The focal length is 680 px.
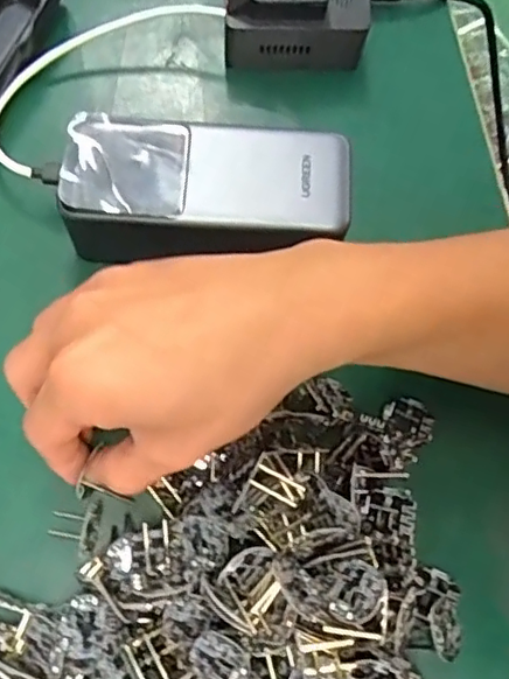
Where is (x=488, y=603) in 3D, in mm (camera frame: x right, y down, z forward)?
(102, 116, 309)

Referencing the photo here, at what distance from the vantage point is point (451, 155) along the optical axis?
468mm

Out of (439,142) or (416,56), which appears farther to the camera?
(439,142)

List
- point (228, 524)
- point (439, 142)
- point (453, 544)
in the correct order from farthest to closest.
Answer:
point (439, 142)
point (453, 544)
point (228, 524)

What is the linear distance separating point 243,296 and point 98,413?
0.064 metres

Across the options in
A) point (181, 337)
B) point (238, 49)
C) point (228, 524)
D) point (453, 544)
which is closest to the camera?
point (181, 337)

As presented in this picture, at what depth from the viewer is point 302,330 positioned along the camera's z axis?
233 mm

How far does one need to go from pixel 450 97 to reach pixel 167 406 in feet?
0.977

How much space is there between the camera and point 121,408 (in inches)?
9.10

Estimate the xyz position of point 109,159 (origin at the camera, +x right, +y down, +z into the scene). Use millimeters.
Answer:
(-64, -80, 297)

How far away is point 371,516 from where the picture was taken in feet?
0.944

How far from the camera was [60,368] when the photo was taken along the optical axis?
0.228 meters

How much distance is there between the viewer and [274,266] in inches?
9.70

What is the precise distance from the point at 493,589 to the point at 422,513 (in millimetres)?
42

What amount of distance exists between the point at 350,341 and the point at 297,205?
90 mm

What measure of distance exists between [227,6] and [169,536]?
268 mm

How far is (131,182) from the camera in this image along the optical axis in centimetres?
29.9

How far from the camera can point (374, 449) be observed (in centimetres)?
30.6

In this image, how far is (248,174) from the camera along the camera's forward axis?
0.307m

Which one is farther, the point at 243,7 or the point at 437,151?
the point at 437,151

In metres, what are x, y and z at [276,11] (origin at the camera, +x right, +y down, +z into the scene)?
(0.011, -0.169, 0.345)

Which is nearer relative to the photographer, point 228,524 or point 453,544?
point 228,524

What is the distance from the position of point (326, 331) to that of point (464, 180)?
11.85 inches
